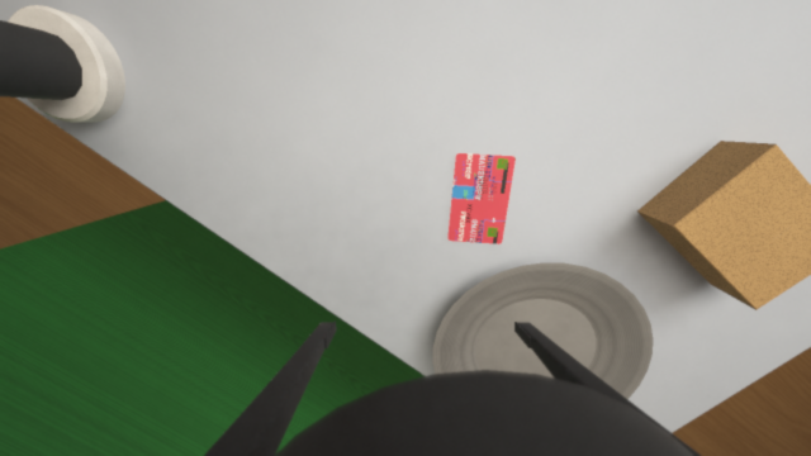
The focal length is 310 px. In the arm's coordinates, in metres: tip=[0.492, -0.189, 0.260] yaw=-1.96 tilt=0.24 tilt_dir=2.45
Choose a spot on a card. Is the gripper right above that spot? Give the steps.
Card: at (480, 198)
Going straight down, the gripper lands at: (426, 214)
Offset right in the picture ≈ 0.051 m
Offset up in the picture ≈ 0.018 m
Picture right, in the arm's axes = (cos(yaw), sin(yaw)) = (cos(-1.96), sin(-1.96)) = (-0.379, -0.925)
Picture up, in the arm's axes = (-sin(yaw), cos(yaw)) = (0.925, -0.379)
Move = offset right * picture right + offset up * picture up = 0.051 * (-0.379, -0.925) + 0.018 * (0.925, -0.379) = (-0.003, -0.054) m
Goal = tip + move = (0.492, -0.189) + (-0.003, -0.054) = (0.489, -0.243) m
Length of the move = sqrt((-0.003)^2 + (-0.054)^2) = 0.054 m
Lined up (within 0.02 m)? 0.054 >= 0.02, so no
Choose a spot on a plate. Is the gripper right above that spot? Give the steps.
Plate: at (556, 309)
Going straight down, the gripper lands at: (426, 214)
Offset right in the picture ≈ 0.139 m
Offset up in the picture ≈ -0.100 m
Picture right, in the arm's axes = (cos(yaw), sin(yaw)) = (cos(-1.96), sin(-1.96)) = (-0.379, -0.925)
Picture up, in the arm's axes = (-sin(yaw), cos(yaw)) = (0.925, -0.379)
Move = offset right * picture right + offset up * picture up = 0.139 * (-0.379, -0.925) + (-0.100) * (0.925, -0.379) = (-0.145, -0.091) m
Goal = tip + move = (0.492, -0.189) + (-0.145, -0.091) = (0.347, -0.280) m
Length of the move = sqrt((-0.145)^2 + (-0.091)^2) = 0.171 m
Lined up (within 0.02 m)? 0.171 >= 0.02, so no
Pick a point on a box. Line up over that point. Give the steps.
Box: at (739, 219)
Going straight down, the gripper lands at: (426, 214)
Offset right in the picture ≈ 0.242 m
Offset up in the picture ≈ 0.015 m
Picture right, in the arm's axes = (cos(yaw), sin(yaw)) = (cos(-1.96), sin(-1.96)) = (-0.379, -0.925)
Picture up, in the arm's axes = (-sin(yaw), cos(yaw)) = (0.925, -0.379)
Move = offset right * picture right + offset up * picture up = 0.242 * (-0.379, -0.925) + 0.015 * (0.925, -0.379) = (-0.078, -0.230) m
Goal = tip + move = (0.492, -0.189) + (-0.078, -0.230) = (0.414, -0.419) m
Length of the move = sqrt((-0.078)^2 + (-0.230)^2) = 0.243 m
Lined up before the move (within 0.02 m)? 0.243 >= 0.02, so no
